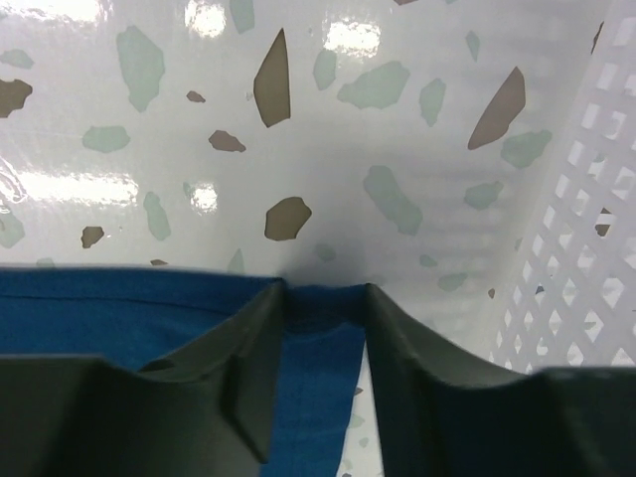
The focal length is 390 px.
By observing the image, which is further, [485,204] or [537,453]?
[485,204]

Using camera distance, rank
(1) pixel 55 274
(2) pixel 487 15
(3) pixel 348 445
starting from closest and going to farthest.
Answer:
1. (2) pixel 487 15
2. (1) pixel 55 274
3. (3) pixel 348 445

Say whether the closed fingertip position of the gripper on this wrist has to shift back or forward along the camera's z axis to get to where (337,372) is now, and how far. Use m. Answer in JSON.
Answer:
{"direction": "forward", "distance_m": 0.024}

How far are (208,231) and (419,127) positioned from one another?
8.0cm

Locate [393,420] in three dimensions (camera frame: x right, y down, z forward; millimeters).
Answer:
(15, 39, 86)

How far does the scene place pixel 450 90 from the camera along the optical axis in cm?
12.3

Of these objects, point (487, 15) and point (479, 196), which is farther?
point (479, 196)

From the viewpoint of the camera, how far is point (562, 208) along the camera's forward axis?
0.148 meters

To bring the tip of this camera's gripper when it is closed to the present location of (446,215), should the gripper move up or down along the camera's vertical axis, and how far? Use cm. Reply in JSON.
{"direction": "up", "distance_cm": 2.9}

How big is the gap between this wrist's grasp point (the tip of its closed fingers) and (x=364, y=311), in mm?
18

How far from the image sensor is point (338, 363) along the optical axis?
17.1cm

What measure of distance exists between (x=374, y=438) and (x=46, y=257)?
0.173 m

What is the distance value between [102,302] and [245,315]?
0.236 feet

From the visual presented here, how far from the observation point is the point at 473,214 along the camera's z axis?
5.76 inches

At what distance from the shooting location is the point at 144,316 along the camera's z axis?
14.8cm

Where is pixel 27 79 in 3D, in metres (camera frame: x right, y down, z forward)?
(-0.084, -0.046, 0.108)

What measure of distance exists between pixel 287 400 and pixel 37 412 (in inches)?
6.19

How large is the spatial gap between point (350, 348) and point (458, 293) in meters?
0.051

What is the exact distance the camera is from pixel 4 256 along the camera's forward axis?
133 millimetres

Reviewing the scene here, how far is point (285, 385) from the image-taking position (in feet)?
0.566

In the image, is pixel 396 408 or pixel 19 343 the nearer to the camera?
pixel 396 408

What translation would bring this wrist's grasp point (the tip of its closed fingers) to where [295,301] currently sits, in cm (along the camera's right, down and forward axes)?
(-1.0, 0.4, 0.4)

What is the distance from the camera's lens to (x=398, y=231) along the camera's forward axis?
14.6 cm

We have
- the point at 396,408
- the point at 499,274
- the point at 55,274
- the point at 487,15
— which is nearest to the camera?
the point at 396,408

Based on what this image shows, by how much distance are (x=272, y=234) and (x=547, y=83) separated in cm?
10.4

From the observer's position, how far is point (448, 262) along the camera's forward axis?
0.511ft

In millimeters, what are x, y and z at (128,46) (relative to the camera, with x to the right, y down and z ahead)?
(-55, -55, 107)
